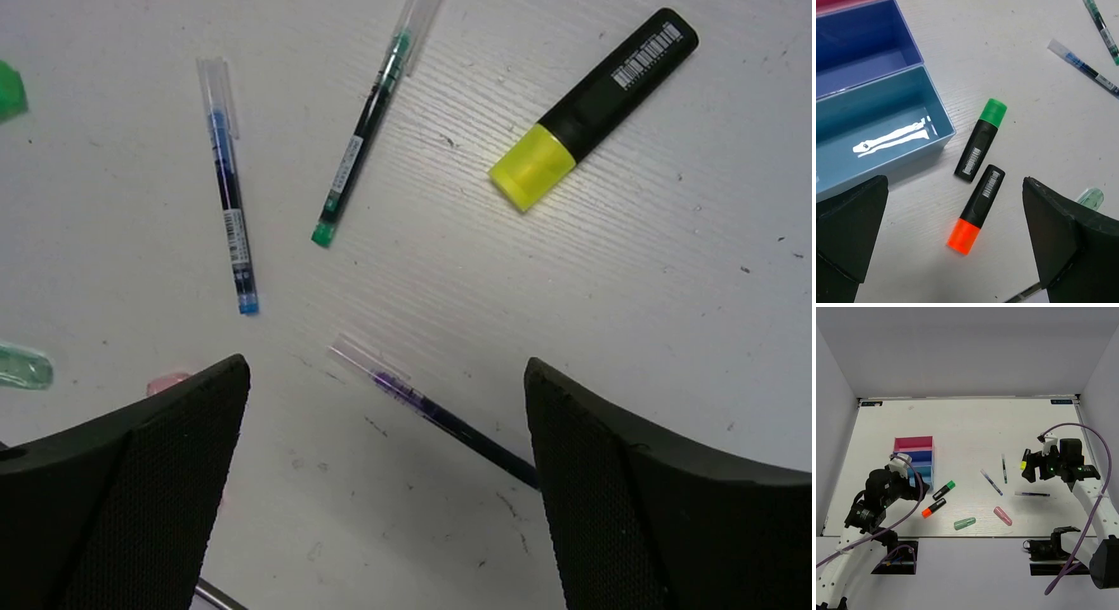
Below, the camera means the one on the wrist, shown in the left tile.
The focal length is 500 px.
What distance lies between the blue pen at (228,191) and the tips of the gripper? No need to be exact.

The fingertips are 173 mm from the blue pen at (228,191).

Give me the side offset to the purple pen at (438,412), measured from the fingertips. No need to be exact.

Maybe 23 mm to the right.

How far do the arm's fingertips sit from the yellow-capped marker at (593,107)? No need to be exact.

About 159 mm.

The green pen at (361,133), relative to the gripper: left side or right side?

I'd say left.

